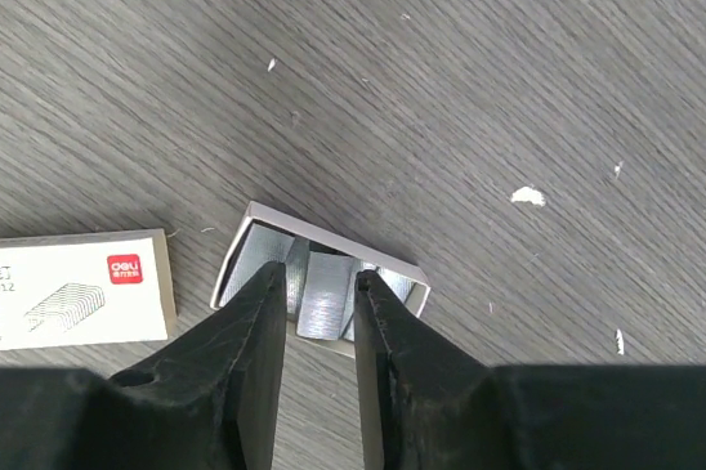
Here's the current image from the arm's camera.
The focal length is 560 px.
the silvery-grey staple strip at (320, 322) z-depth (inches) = 6
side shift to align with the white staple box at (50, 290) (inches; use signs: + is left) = +3
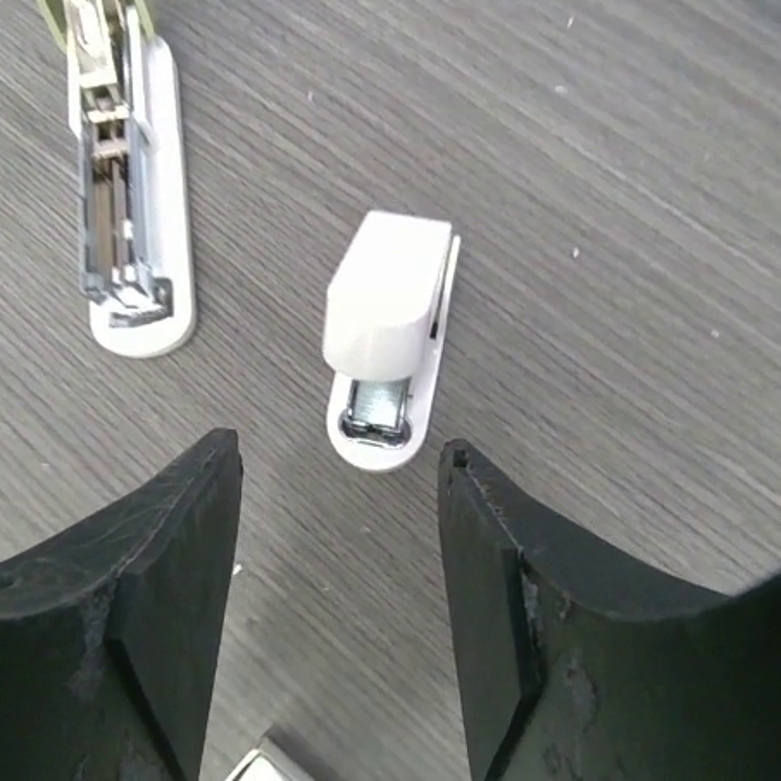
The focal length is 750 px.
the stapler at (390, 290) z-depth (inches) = 6
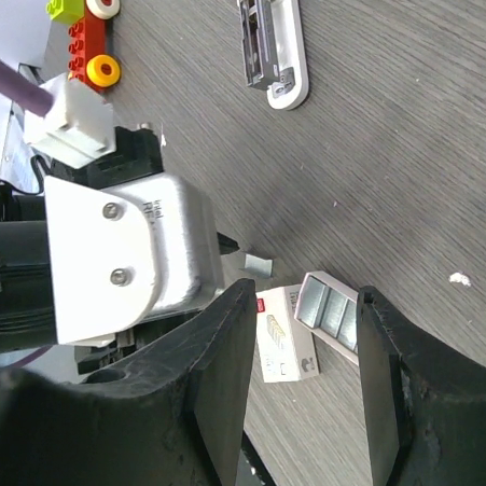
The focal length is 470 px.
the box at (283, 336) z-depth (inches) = 11
